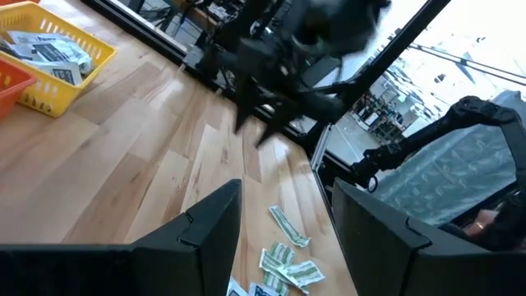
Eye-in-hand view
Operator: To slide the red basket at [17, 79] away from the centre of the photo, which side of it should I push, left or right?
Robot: right
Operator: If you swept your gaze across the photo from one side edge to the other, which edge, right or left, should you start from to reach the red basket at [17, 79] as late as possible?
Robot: right
